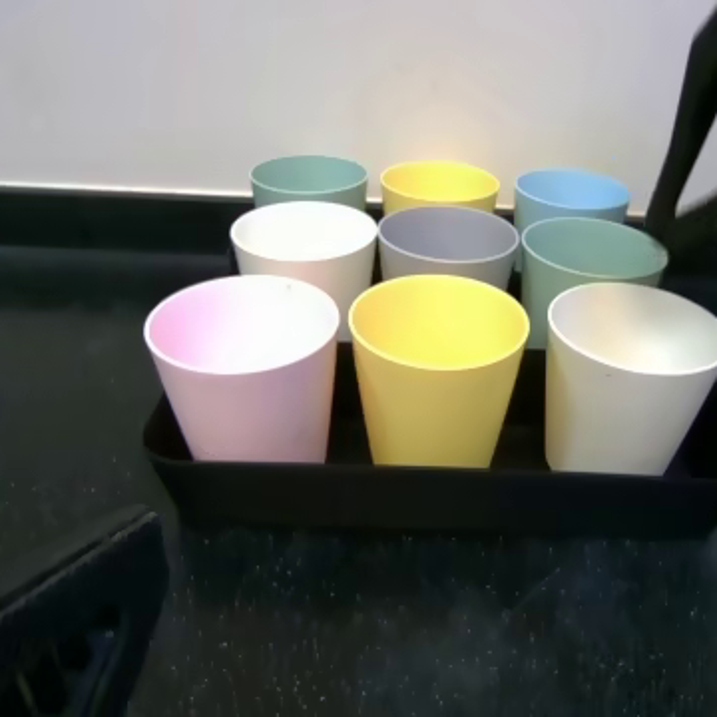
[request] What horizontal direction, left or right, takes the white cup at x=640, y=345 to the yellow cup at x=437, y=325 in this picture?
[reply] left
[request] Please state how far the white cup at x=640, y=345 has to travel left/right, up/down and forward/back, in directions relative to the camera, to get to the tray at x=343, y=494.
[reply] left 13.9cm, down 6.5cm and back 3.6cm
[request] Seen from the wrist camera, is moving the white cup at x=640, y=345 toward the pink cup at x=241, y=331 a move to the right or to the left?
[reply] left
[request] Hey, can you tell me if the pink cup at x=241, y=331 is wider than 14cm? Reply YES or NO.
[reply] NO
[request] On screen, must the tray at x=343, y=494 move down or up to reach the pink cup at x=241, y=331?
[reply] up
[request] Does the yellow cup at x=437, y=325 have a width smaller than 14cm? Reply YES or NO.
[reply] YES
